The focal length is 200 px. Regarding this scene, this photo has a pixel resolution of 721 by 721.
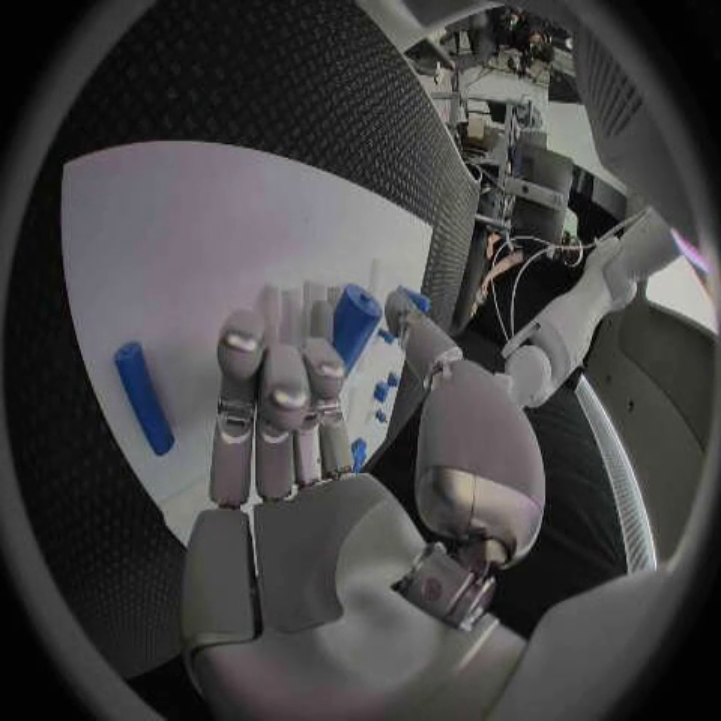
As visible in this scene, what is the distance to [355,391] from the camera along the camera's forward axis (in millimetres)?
253

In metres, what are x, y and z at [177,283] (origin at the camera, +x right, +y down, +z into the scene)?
(-0.087, -0.030, 0.075)

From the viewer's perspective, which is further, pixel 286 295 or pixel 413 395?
pixel 413 395

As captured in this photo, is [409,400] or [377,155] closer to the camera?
[377,155]

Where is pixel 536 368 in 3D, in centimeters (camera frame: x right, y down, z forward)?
(28.9, 1.2, 24.4)

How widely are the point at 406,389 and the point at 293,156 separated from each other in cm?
42.5

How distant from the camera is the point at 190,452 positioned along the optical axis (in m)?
0.104

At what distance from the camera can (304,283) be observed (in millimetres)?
139

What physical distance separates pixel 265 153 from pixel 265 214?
0.029 m

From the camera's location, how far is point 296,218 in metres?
0.115

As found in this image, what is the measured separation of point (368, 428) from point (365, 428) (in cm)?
1.2

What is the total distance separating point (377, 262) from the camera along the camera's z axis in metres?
0.198

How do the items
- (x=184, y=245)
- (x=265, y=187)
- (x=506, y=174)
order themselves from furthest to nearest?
1. (x=506, y=174)
2. (x=265, y=187)
3. (x=184, y=245)

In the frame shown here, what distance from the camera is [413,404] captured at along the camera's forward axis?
614 mm

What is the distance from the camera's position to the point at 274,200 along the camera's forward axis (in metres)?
0.100

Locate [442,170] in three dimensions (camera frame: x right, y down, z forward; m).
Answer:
(0.141, -0.244, 0.254)

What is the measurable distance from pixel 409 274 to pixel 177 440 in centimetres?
28.6

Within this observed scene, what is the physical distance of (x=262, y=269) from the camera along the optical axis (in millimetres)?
110

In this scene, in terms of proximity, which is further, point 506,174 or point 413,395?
point 506,174

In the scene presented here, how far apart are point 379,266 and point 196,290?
0.167 metres

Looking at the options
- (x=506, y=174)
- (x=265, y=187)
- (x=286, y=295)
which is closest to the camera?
(x=265, y=187)

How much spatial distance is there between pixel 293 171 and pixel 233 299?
0.073 meters

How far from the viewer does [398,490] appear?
18.88 inches
